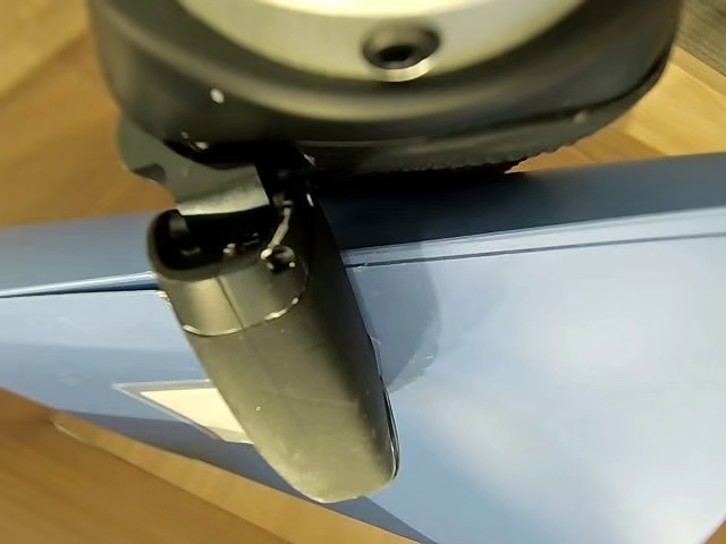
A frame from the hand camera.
Does the surface at x=639, y=404 or the surface at x=490, y=246 sit farther from the camera?
The surface at x=639, y=404, it's more distant.

From the camera, how far is the surface at x=453, y=152 (centimeters)?
Approximately 6.1 centimetres.

What's nearer the camera in this picture, the surface at x=264, y=294 or the surface at x=686, y=296?
The surface at x=264, y=294, it seems.

The surface at x=695, y=209 is how far from the camera (centimeters)?
I'd estimate 7.7 centimetres.

What's the range from the camera to the surface at x=482, y=266 (centimeters)?
8.8 centimetres.

Length of the straight line joining the surface at x=695, y=209 and the surface at x=686, y=296 (centimeters)?
~2.4 centimetres

